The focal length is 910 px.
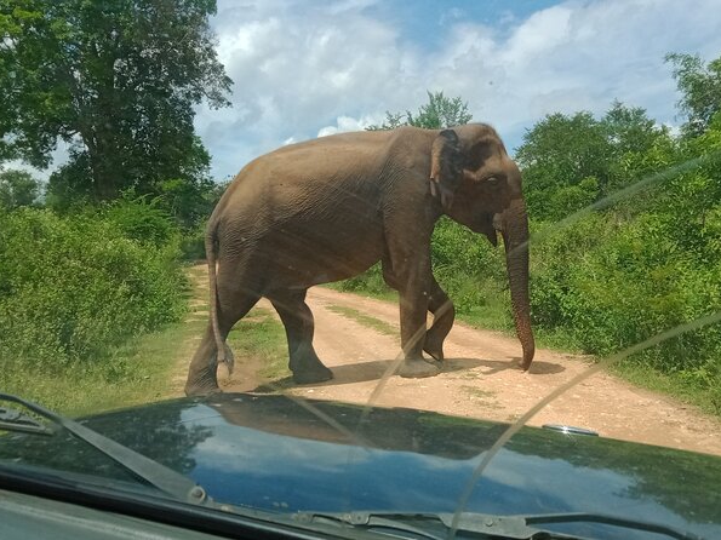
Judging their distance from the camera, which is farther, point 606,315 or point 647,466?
point 606,315

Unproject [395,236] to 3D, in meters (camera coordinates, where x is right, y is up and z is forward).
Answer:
(0.35, 0.33, 9.04)

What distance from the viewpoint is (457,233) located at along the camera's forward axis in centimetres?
1740

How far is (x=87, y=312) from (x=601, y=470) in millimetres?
9072

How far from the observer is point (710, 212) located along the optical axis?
34.4 feet

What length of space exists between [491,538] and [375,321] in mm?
12207

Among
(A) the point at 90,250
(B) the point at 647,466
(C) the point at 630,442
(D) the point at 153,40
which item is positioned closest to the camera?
(B) the point at 647,466

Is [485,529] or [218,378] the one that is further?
[218,378]

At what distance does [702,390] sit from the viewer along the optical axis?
26.5ft

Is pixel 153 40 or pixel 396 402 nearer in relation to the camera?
pixel 396 402

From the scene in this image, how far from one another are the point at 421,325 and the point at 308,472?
6715 millimetres

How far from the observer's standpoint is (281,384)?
9075 mm

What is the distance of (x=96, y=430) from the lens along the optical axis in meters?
2.86

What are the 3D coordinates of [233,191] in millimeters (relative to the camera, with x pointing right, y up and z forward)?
(-1254, 771, 8973)

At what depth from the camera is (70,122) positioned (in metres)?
23.0

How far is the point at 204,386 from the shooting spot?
335 inches

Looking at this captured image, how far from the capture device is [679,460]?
3.00m

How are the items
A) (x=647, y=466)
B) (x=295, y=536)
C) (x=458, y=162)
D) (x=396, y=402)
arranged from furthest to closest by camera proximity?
(x=458, y=162) > (x=396, y=402) > (x=647, y=466) > (x=295, y=536)

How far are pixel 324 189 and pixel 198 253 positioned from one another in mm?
7379

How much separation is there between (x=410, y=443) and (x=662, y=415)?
5.27 meters

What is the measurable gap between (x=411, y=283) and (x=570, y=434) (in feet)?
18.4

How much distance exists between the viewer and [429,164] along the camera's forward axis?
363 inches

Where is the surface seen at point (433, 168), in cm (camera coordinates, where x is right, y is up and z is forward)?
(73, 102, 913)
